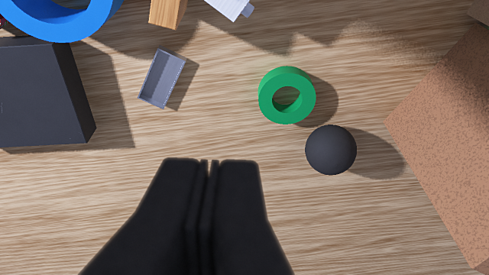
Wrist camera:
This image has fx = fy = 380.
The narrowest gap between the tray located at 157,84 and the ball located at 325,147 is 15.6 cm.
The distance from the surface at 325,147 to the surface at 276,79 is 8.8 cm.
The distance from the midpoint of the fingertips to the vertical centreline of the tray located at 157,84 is 12.8 cm.
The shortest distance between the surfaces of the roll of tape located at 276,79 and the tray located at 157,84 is 8.2 cm.
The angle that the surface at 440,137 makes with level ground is 90 deg.
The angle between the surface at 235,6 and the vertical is 90 deg.
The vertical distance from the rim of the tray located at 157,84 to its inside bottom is 0.8 cm.
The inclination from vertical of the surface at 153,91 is 90 deg.
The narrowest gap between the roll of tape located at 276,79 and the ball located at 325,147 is 2.0 cm.
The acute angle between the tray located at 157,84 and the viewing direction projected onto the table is 28 deg.
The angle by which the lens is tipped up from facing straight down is 33 deg.
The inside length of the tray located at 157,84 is 6.0 cm.
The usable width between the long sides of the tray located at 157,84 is 2.7 cm.
